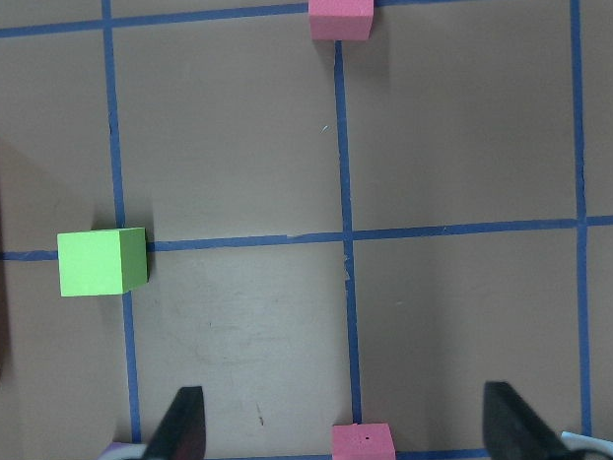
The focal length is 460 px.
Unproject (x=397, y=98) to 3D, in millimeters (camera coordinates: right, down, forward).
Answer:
(94, -135, 473)

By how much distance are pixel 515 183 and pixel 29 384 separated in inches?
22.26

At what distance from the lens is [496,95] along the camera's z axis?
469mm

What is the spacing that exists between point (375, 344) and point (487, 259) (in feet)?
0.48

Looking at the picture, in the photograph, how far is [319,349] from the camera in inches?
19.16

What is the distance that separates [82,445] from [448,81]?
1.820ft

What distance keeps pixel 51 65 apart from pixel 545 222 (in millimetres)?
545

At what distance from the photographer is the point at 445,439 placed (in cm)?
48.6

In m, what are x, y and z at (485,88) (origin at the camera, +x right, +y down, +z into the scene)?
(0.183, -0.146, 0.469)

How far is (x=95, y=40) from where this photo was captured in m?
0.48

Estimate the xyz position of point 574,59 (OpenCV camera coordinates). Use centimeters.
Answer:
(27.2, -17.4, 46.4)

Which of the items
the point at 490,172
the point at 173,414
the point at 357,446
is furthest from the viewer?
the point at 490,172

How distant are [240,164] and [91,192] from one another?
16.4cm

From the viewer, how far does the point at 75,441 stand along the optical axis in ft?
1.64

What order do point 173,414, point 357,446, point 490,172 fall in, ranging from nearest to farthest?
point 173,414 → point 357,446 → point 490,172

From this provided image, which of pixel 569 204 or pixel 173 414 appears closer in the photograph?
pixel 173 414

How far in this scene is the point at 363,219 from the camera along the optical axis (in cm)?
47.9

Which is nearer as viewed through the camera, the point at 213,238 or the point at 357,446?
the point at 357,446

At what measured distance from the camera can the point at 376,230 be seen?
47.9 centimetres

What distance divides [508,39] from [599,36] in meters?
0.09

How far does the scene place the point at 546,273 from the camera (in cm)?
47.5

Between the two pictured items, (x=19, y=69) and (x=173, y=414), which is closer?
(x=173, y=414)

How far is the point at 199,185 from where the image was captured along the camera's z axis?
0.48 meters
